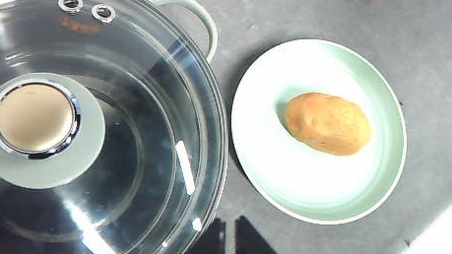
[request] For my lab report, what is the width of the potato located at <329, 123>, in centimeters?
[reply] 5.8 cm
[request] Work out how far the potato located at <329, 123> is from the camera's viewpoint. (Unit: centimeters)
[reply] 45.6 cm
